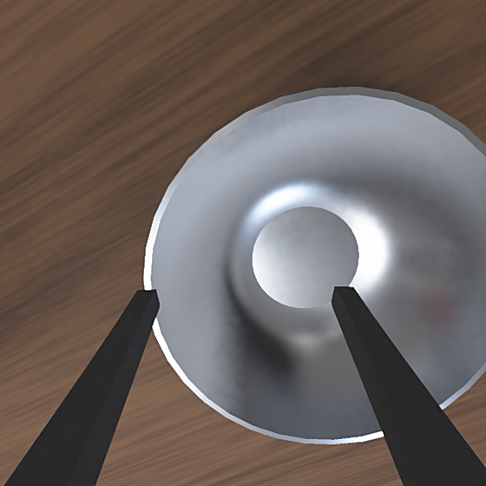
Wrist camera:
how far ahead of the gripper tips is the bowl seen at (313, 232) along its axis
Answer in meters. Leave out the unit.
0.073
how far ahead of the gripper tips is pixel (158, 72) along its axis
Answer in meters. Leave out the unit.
0.113
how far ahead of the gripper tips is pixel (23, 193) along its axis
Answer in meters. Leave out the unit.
0.095
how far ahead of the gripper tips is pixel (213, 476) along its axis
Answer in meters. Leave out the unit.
0.010
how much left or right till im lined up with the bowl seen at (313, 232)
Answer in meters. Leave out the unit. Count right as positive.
0.047
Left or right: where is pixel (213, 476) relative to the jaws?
left
